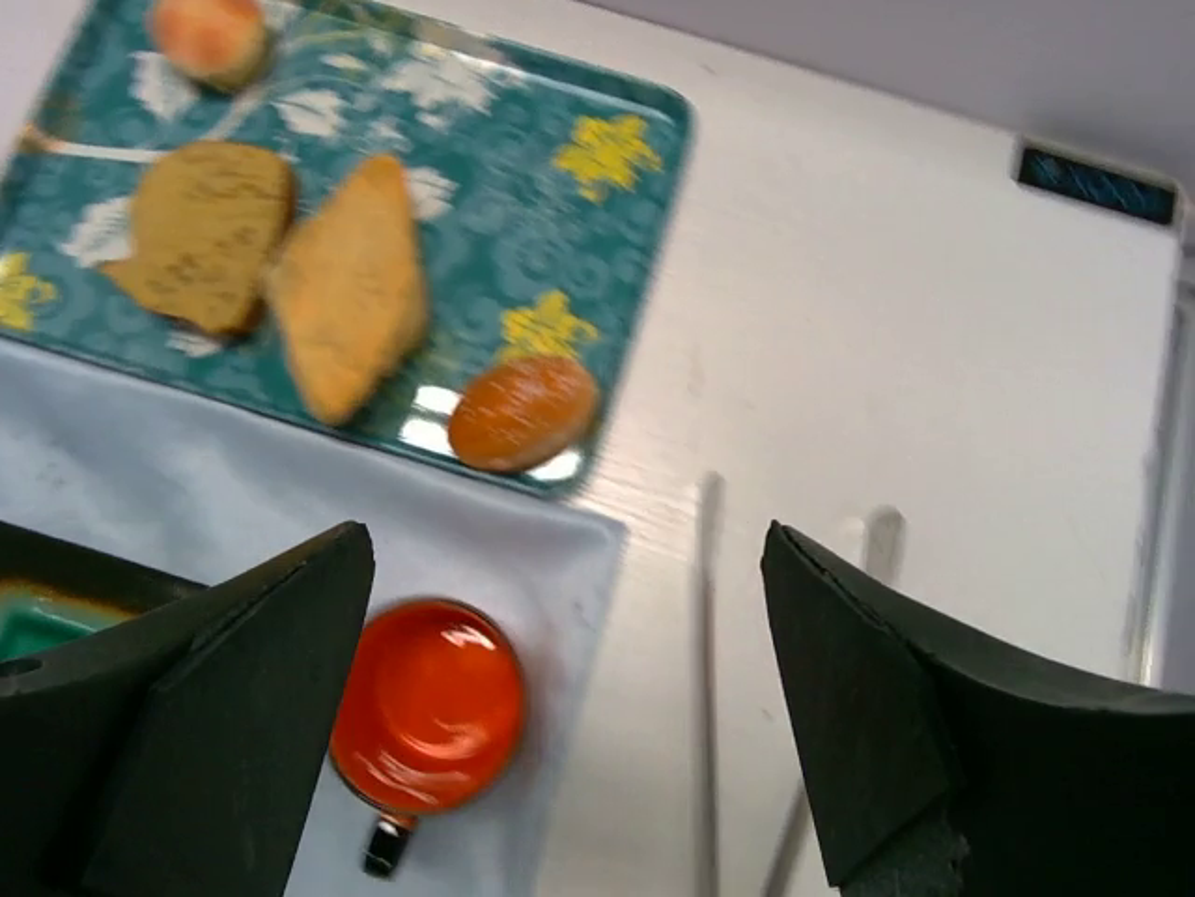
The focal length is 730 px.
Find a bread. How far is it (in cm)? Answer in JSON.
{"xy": [346, 298], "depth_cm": 37.4}
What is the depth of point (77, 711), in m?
0.065
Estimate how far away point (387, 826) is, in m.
0.310
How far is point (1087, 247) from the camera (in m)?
0.461
